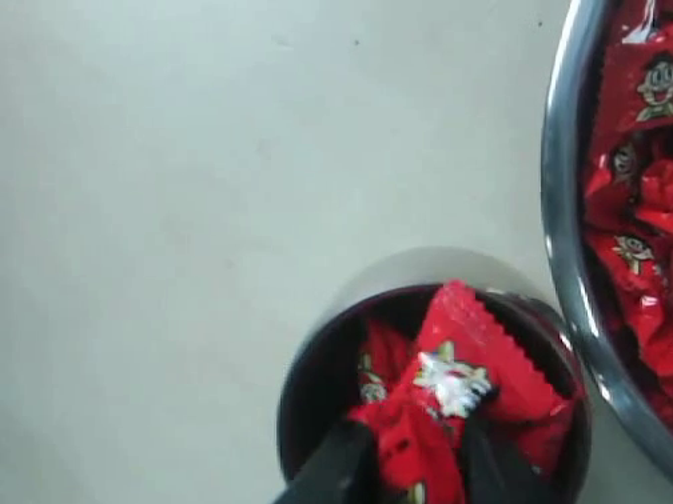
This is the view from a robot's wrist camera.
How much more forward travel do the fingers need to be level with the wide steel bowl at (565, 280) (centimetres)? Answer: 6.3 centimetres
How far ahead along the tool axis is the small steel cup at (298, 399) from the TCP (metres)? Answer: 0.029 metres
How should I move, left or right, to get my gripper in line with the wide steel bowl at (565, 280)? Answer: right
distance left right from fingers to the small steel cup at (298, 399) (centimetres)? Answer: left by 2.6 centimetres
